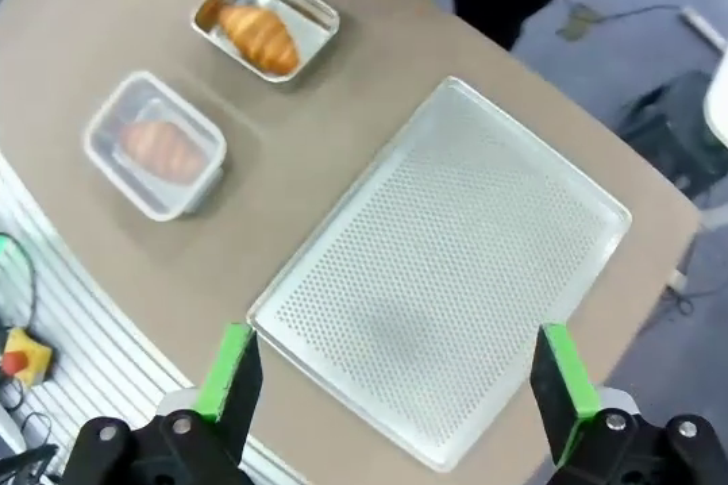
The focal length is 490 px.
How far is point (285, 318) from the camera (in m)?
0.564
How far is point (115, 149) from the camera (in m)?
0.588
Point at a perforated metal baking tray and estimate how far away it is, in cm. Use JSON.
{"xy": [434, 272], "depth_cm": 57.9}
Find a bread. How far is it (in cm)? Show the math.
Location: (260, 35)
Endpoints: (240, 53), (282, 20)
Size in pixels = √((282 - 240)² + (53 - 20)²) = 53 px
Real size ≈ 6.9 cm
Depth = focal length · real size / size in pixels = 490 · 6.9 / 53 = 63.8 cm
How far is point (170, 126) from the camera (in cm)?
58.2
